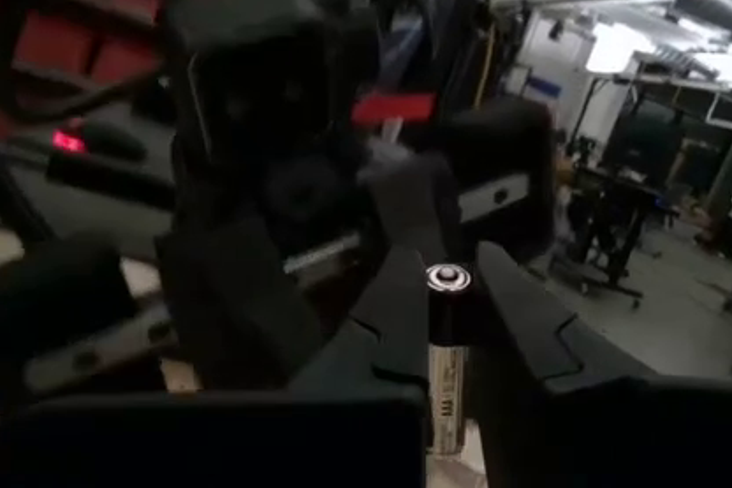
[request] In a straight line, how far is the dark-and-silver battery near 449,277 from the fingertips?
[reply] That's about 0.5 in.
